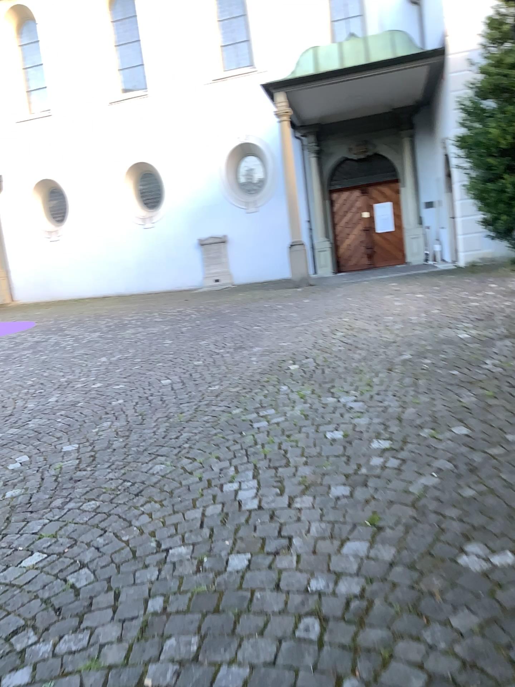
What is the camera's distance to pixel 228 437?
356 centimetres

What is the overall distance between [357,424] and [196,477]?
1.03 m

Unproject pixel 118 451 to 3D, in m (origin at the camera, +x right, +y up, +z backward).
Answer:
(-0.89, -0.74, -3.67)

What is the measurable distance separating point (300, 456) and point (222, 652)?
4.69ft

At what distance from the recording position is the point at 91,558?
7.81 ft

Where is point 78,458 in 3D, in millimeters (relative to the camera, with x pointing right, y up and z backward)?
(-1140, -785, -3641)

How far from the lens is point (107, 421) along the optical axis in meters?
4.40

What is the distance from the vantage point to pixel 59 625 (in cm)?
197

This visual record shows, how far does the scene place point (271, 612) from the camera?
1.86 metres

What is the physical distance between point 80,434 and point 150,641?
2.53 meters

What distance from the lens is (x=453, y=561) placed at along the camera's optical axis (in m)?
1.99

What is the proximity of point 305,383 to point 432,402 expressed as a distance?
3.77ft

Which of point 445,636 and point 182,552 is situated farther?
point 182,552

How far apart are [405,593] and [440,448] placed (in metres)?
1.18

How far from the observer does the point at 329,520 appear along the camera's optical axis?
2.36 metres

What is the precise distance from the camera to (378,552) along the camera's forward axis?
209cm

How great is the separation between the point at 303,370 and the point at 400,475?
2.31 meters

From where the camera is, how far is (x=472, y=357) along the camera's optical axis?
4469 mm

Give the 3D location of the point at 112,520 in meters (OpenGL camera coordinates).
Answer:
(-0.68, -0.87, -2.69)
